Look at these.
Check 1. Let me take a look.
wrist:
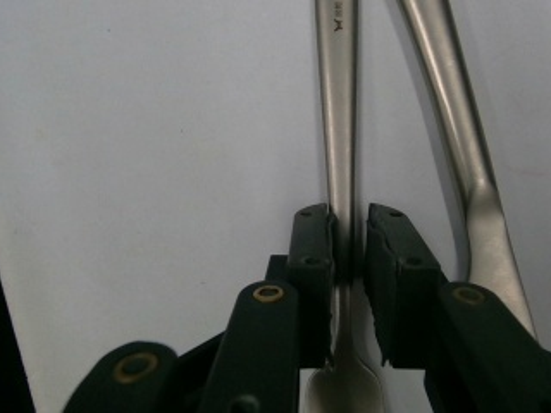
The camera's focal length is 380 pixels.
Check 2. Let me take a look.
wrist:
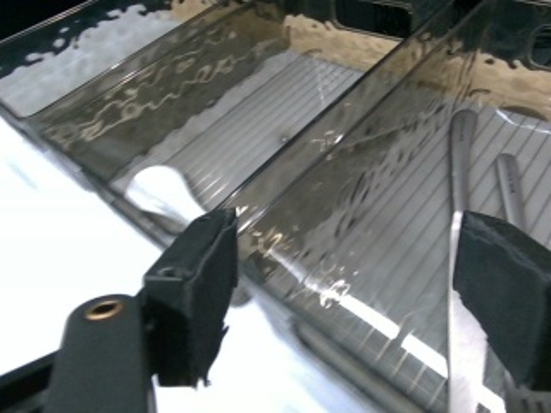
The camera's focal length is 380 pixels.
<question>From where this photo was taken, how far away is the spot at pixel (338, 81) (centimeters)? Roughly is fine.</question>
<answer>35 cm</answer>
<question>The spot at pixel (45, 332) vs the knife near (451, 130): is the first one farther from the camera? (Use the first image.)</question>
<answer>yes</answer>
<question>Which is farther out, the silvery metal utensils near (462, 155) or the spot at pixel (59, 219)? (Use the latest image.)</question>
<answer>the spot at pixel (59, 219)</answer>
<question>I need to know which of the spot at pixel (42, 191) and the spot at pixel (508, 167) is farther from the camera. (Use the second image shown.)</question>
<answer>the spot at pixel (42, 191)</answer>
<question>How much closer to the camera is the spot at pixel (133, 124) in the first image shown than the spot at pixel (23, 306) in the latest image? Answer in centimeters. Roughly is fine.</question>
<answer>15 cm</answer>
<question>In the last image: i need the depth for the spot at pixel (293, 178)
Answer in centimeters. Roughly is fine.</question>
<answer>20 cm</answer>
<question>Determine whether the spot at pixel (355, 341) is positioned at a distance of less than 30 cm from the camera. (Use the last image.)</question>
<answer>yes</answer>
